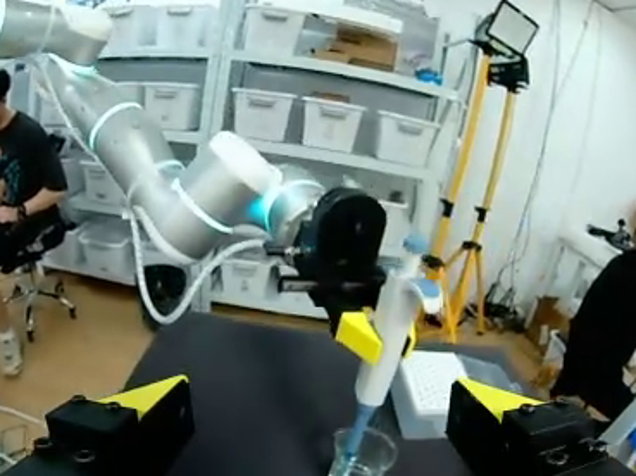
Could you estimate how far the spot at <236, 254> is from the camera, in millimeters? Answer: Approximately 1934 mm
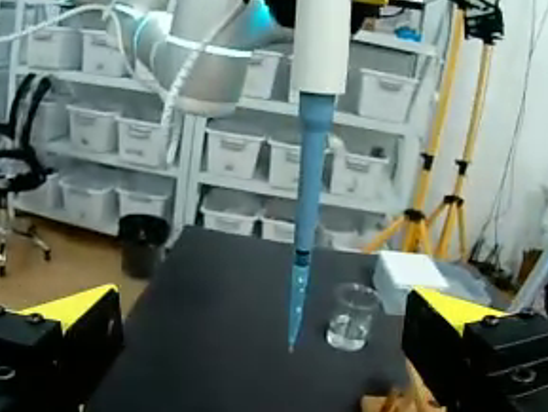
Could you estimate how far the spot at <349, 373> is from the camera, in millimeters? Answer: Approximately 506 mm
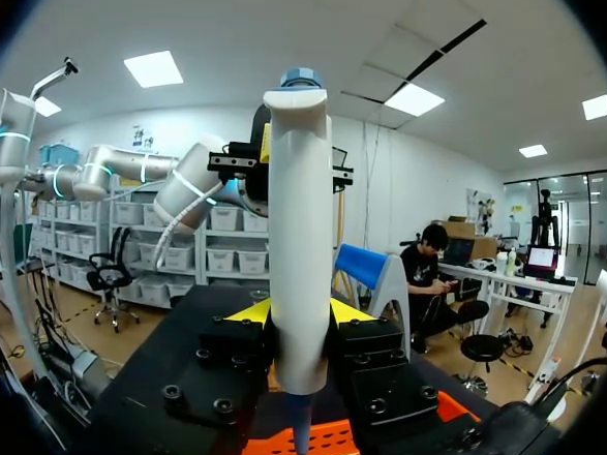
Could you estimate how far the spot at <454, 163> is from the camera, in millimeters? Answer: Approximately 3345 mm
